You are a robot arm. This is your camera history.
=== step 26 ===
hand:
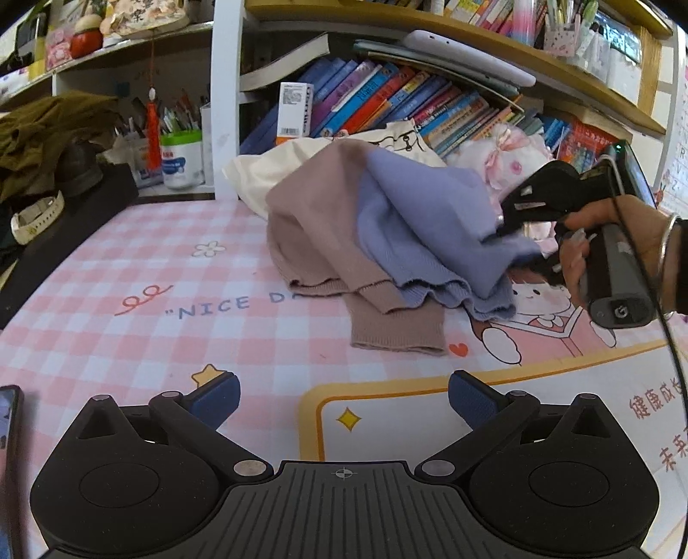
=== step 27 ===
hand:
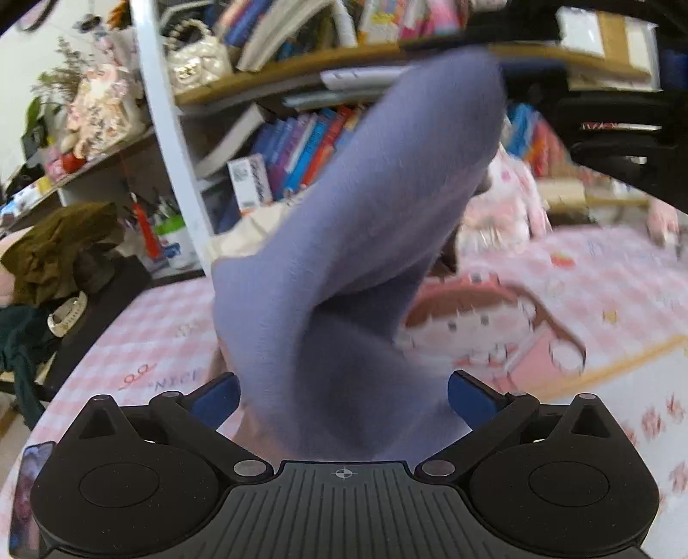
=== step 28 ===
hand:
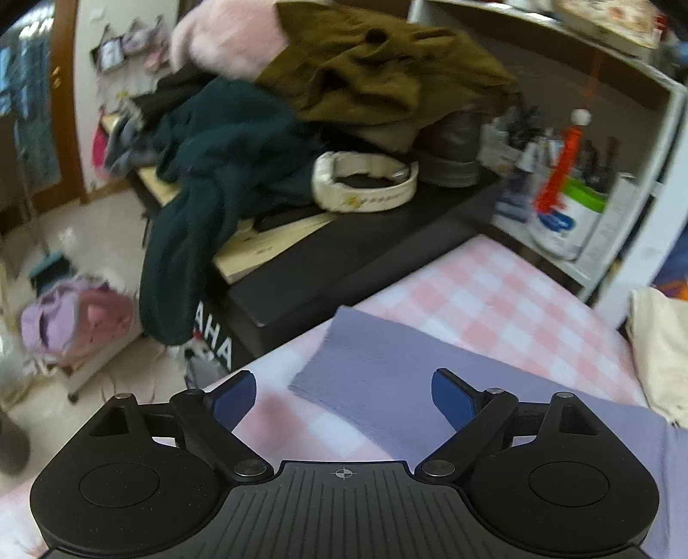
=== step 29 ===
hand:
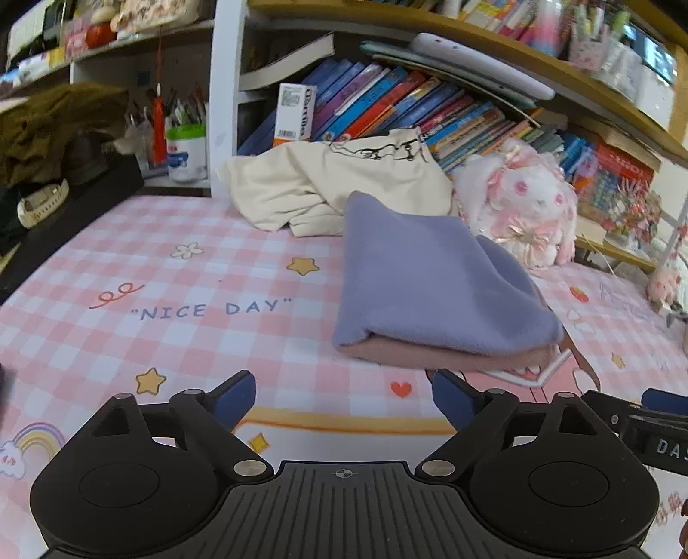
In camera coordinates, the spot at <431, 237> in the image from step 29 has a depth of 340 millimetres.
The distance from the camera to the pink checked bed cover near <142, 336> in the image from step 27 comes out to 415 millimetres.
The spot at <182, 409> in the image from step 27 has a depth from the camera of 82 millimetres.
